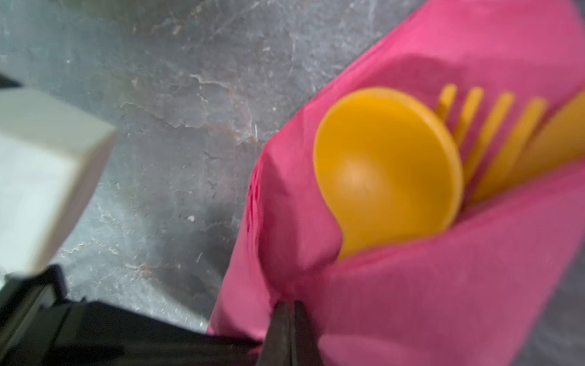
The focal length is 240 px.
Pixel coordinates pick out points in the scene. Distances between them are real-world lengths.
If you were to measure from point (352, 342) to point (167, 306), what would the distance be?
132mm

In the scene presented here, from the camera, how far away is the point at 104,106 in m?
0.149

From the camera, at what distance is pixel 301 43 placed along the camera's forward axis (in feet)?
0.269

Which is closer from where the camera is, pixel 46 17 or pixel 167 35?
pixel 167 35

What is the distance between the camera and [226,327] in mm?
113

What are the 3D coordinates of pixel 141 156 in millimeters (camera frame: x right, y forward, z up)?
(-89, 139, 15)

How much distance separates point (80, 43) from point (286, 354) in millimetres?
200

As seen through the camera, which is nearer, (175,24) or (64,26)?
(175,24)

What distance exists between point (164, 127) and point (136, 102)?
0.026 m

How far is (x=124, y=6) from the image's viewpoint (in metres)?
0.122

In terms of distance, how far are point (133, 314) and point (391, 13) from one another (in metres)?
0.134

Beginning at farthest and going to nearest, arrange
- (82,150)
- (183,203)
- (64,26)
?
(64,26), (183,203), (82,150)

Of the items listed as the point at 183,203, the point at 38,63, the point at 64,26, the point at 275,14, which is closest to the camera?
the point at 275,14

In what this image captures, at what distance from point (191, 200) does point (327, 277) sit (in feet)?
0.265

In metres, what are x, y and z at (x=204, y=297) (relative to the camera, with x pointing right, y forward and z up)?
(-0.050, 0.135, -0.061)

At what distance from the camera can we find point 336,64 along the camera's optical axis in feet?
0.255

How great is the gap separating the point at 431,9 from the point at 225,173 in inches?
3.57

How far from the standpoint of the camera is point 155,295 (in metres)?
0.162

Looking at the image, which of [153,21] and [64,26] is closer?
[153,21]

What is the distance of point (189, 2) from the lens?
10.2cm

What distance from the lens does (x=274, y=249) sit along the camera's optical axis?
3.74 inches

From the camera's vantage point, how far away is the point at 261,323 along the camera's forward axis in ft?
0.332

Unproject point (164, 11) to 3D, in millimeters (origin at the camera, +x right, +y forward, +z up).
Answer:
(-59, 109, 74)
